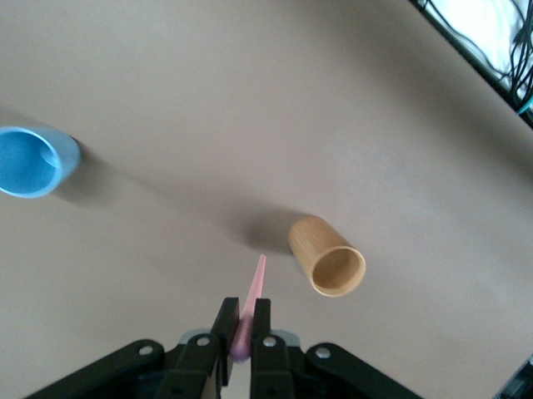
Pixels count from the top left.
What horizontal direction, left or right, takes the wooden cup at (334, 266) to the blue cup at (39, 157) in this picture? Left.
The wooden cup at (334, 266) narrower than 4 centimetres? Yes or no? No.
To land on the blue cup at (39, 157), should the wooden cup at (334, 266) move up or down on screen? Up.
